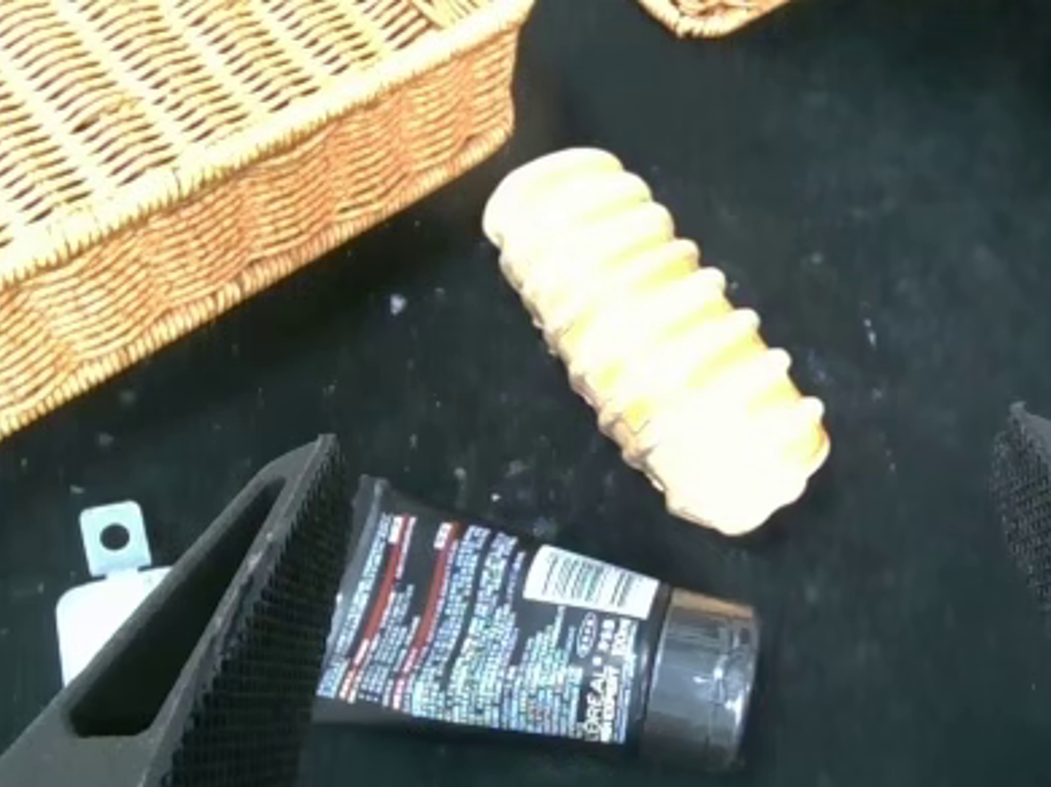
(1) Which direction on screen, down or up, brings the ridged bread roll to the black tube?
Solution: down
(2) Getting the black tube to the ridged bread roll means moving it which way on screen, right or left?
Solution: right
(3) Check this for me: is the ridged bread roll narrower than 0.029 m? Return a boolean.
Solution: false
